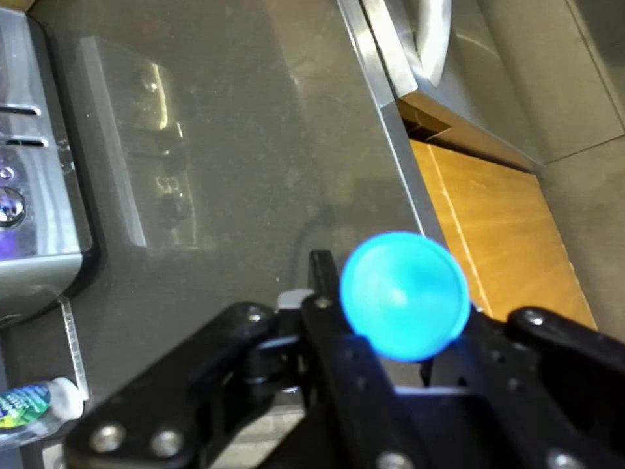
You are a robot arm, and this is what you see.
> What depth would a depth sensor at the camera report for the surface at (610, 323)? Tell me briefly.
Depth: 40.3 in.
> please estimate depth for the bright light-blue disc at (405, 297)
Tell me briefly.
5.1 in.
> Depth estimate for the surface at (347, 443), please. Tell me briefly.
The camera is 2.9 in from the surface at (347, 443).
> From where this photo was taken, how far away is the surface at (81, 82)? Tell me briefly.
Around 19.2 in.
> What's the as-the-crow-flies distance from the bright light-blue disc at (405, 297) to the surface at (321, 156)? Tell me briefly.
Around 8.6 in, point to point.
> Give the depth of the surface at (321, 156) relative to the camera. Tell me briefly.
I'd say 13.1 in.
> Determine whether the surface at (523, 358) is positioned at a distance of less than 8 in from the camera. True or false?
True.
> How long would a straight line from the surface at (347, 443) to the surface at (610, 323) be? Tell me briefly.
My estimate is 44.6 in.
